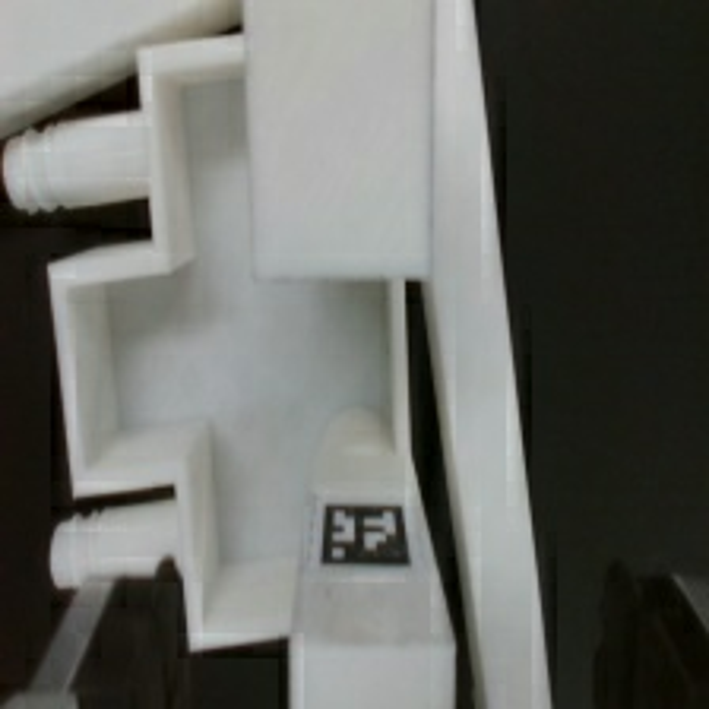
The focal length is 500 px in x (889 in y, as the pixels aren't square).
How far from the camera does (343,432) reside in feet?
0.536

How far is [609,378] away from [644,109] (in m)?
0.053

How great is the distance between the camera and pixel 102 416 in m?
0.164

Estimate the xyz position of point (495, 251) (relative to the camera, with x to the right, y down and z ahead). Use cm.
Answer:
(3.9, -1.6, 14.5)

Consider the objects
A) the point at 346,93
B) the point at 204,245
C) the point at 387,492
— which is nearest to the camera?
the point at 346,93

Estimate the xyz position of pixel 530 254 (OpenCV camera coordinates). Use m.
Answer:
(0.059, -0.018, 0.172)

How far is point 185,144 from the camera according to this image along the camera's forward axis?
16.5 centimetres

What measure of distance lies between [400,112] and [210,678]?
154mm

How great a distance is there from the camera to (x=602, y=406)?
17.9 centimetres

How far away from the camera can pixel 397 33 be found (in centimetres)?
8.0

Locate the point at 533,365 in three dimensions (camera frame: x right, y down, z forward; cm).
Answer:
(6.1, 0.3, 17.7)

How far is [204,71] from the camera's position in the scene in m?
0.147

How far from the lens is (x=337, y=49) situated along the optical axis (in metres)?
0.080

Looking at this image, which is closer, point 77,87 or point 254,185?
point 254,185

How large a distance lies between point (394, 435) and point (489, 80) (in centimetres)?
7.3

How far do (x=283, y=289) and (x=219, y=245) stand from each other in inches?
0.90

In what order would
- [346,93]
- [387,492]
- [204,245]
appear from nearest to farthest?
[346,93], [387,492], [204,245]

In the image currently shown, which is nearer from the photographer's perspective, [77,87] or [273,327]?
[77,87]

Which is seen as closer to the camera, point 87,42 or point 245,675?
point 87,42

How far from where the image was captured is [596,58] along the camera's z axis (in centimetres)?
16.6

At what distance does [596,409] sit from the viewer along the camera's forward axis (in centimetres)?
17.9

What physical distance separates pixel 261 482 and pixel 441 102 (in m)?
0.096

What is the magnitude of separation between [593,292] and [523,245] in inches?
1.05
